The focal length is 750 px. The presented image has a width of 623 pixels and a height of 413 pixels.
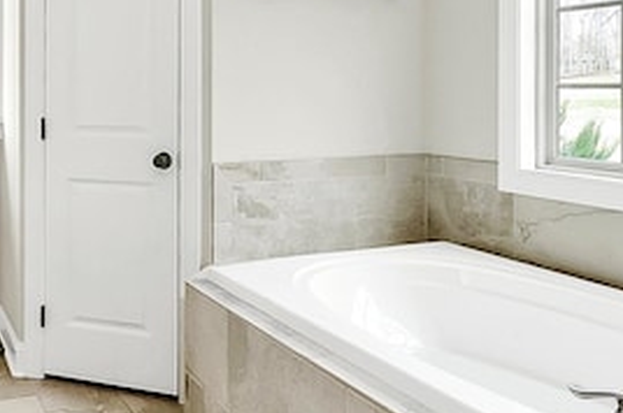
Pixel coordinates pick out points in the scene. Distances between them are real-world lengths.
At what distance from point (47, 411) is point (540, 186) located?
75.6 inches

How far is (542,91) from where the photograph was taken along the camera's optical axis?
279 centimetres

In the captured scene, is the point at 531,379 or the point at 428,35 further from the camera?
the point at 428,35

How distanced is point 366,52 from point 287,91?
390mm

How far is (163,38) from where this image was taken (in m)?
2.68

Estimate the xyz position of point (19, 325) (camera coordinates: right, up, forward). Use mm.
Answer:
(-1210, -497, 3038)

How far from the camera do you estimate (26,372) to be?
3008mm

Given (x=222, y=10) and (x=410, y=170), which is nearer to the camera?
(x=222, y=10)

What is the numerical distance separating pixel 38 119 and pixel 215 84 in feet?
2.49

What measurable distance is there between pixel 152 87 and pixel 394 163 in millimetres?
1029

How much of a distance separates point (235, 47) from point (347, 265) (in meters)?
0.87

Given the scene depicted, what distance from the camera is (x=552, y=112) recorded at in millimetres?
2797

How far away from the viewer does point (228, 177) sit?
275 centimetres

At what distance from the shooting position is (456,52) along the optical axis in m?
2.98

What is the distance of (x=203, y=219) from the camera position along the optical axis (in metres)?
2.75

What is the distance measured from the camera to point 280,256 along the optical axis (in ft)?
9.48

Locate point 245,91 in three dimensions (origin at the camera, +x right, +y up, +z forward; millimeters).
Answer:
(-248, 427, 2731)

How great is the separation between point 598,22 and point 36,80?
205 centimetres

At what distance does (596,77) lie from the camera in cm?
268

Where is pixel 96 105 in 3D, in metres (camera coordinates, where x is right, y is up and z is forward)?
(-0.83, 0.39, 2.79)
